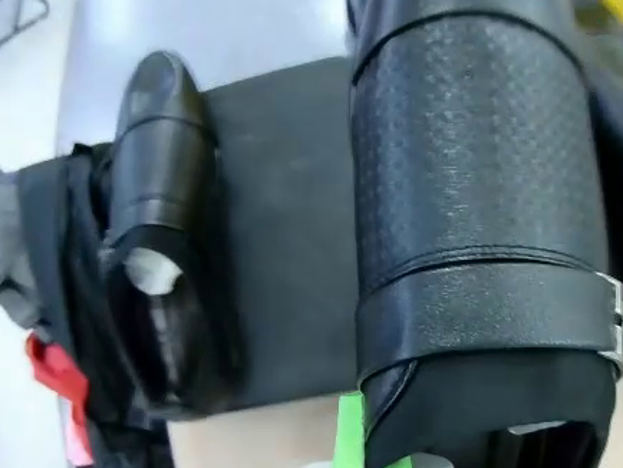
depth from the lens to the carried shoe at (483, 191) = 11.8 centimetres.
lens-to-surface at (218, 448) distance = 44.2 centimetres.
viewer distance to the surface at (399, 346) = 11.5 centimetres.
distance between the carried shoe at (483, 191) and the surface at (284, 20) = 173.5 centimetres.
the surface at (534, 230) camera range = 11.4 centimetres.
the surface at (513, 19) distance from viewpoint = 13.0 centimetres.
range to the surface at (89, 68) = 184.6 centimetres.
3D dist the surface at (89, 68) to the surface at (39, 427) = 130.9 centimetres.
